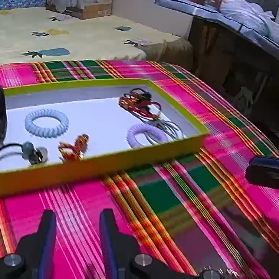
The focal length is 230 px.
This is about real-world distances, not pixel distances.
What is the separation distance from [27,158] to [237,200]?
25.4cm

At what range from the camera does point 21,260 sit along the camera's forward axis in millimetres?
66

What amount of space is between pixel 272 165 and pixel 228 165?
0.14 meters

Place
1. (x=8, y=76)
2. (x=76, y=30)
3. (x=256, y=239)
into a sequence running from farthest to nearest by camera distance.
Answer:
(x=76, y=30)
(x=8, y=76)
(x=256, y=239)

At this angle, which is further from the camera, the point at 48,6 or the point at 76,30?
the point at 48,6

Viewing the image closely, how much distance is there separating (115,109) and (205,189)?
17.4 centimetres

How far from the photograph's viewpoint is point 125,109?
345mm

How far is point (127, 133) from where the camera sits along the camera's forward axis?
0.952ft

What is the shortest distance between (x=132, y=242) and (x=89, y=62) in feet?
1.45

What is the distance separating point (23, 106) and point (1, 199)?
157 millimetres

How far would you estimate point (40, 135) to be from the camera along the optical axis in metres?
0.24

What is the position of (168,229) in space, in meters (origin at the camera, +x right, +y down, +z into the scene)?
(0.031, 0.083, 0.205)

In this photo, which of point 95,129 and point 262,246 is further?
point 95,129

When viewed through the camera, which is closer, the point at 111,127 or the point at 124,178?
the point at 124,178

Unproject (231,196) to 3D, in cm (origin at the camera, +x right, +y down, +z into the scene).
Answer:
(12.1, 6.7, 26.9)

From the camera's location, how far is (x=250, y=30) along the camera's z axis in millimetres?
585

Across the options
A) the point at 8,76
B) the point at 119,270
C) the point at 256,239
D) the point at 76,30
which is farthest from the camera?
the point at 76,30

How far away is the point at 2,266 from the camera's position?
61 millimetres

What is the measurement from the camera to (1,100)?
204 mm

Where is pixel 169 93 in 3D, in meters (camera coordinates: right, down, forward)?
(0.062, -0.092, 0.451)

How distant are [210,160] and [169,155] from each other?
0.07 metres

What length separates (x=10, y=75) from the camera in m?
0.35

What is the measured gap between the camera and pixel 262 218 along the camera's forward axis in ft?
0.84
